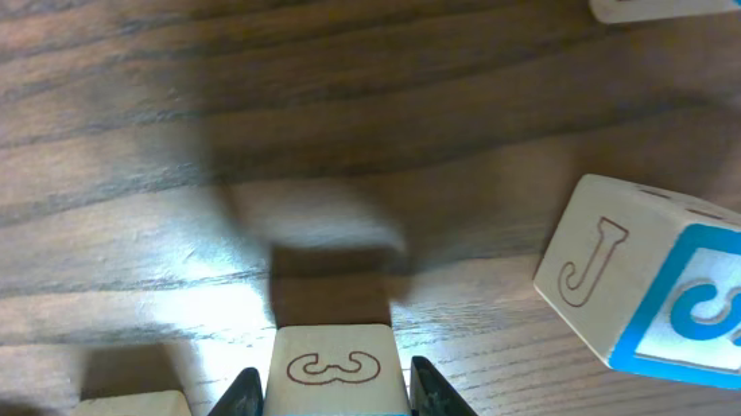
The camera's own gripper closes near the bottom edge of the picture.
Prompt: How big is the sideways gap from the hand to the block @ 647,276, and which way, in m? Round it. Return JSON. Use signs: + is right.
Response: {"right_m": 0.06}

